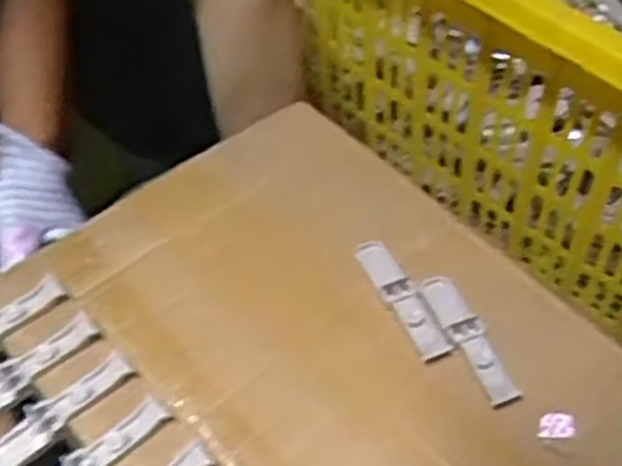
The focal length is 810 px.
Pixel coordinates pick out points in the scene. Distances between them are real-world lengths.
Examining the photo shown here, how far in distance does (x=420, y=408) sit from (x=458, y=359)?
0.038 meters

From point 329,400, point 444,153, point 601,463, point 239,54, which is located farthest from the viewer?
point 444,153

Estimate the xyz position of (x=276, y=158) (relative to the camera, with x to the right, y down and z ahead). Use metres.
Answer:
(-0.024, -0.053, 0.599)

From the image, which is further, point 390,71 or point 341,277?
point 390,71

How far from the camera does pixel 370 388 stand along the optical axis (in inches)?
18.88

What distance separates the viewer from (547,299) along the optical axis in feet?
1.674

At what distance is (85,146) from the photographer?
79.0cm

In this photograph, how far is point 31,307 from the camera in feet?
1.734

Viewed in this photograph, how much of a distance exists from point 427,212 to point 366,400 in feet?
0.505

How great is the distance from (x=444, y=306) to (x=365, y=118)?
0.412 metres

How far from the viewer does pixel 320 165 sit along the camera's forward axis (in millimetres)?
588

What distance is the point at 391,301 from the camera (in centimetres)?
50.9

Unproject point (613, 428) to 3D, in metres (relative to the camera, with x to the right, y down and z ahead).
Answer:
(0.176, 0.114, 0.449)

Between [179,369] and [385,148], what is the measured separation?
476 millimetres

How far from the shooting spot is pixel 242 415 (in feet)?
1.556

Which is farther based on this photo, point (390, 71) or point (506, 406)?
point (390, 71)

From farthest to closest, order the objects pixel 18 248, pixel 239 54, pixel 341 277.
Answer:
pixel 239 54, pixel 18 248, pixel 341 277

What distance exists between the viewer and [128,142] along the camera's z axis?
782 mm

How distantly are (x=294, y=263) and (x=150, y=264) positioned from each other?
0.306 ft

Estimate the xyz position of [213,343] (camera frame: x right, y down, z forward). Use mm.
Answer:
(-60, 69, 506)

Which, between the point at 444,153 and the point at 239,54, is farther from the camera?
the point at 444,153

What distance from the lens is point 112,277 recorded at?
1.764ft

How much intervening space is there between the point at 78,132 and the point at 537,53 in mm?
424
